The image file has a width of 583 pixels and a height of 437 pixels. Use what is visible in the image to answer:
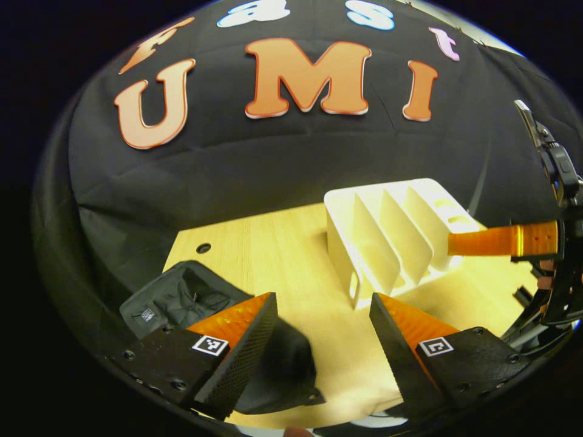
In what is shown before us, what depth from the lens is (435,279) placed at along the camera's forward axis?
1.210ft

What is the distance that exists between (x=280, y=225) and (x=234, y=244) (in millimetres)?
170

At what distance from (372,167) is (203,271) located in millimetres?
690

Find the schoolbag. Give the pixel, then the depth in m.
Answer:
[187, 300], 0.349 m

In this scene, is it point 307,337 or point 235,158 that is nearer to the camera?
point 307,337

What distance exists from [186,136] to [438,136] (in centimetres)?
93.8

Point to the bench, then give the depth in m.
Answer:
(272, 249), 0.564 m

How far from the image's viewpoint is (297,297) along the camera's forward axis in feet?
1.338

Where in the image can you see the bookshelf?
[393,243]

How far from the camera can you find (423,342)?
55mm

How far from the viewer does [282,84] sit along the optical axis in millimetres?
414

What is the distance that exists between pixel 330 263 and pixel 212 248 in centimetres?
37.9

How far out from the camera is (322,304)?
38.1cm

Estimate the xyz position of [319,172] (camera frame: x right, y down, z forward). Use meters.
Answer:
(0.096, -0.183, 0.656)

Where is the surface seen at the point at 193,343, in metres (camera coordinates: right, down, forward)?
(-0.047, 0.063, 0.062)

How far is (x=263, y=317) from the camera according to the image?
110 millimetres

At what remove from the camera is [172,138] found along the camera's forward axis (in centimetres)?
46.1

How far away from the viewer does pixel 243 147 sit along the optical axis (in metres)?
0.537

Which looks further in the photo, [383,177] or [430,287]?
[383,177]

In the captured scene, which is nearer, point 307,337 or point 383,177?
point 307,337
